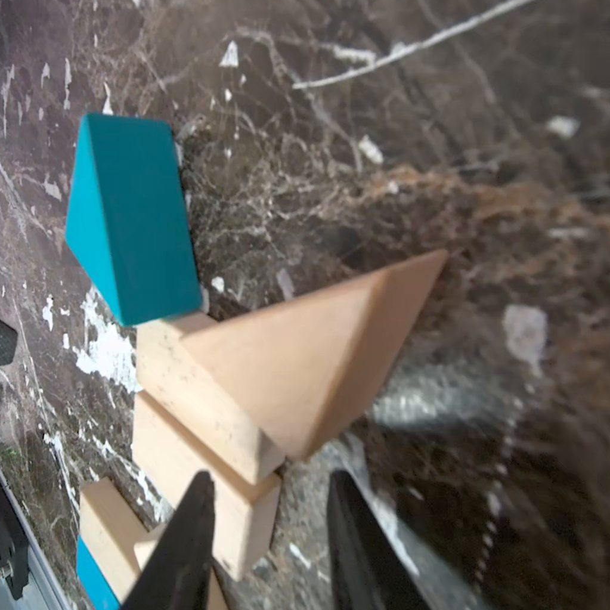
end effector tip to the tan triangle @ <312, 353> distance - 4.5 cm.
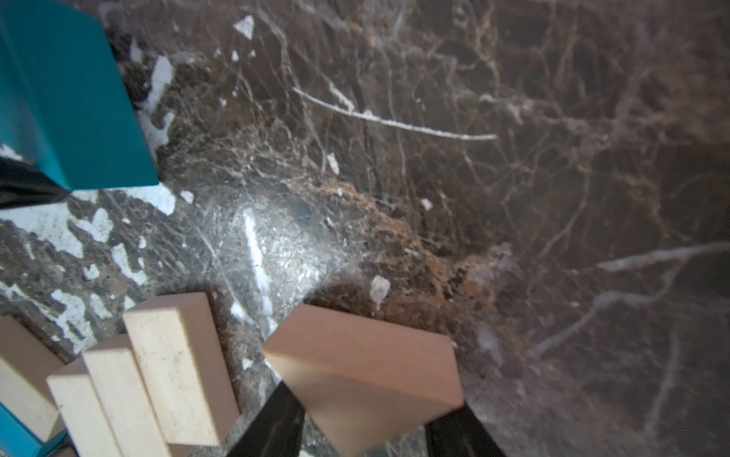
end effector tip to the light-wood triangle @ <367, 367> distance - 2.7 cm.
